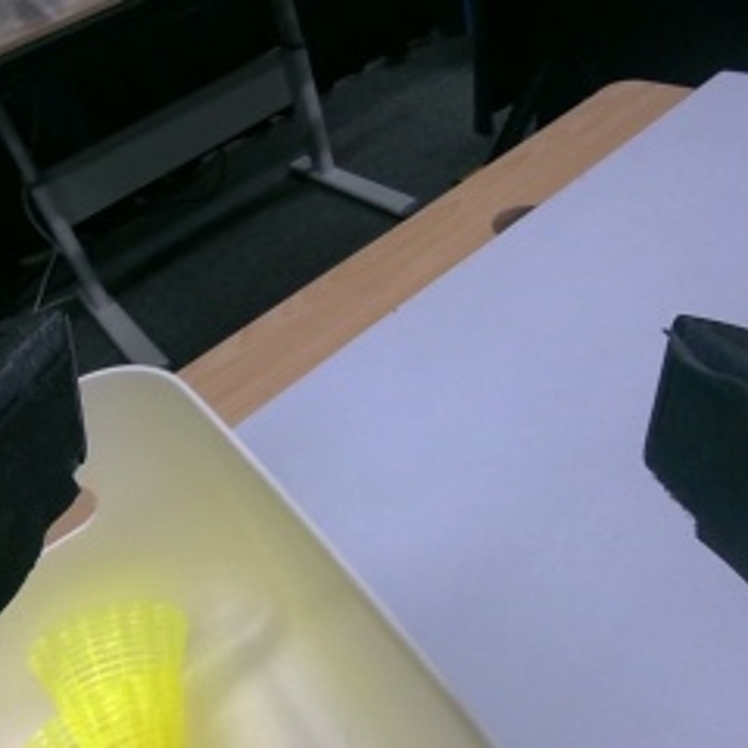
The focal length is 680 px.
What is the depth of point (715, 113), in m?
0.55
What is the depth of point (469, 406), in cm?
38.4
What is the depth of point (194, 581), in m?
0.30
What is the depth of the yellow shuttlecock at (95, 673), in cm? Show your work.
Real size: about 6.1 cm
Edge pixels: (35, 673), (182, 673)
Apparent size = 182 - 35 = 147 px
Depth = focal length * real size / apparent size = 680 * 6.1 / 147 = 28.2 cm
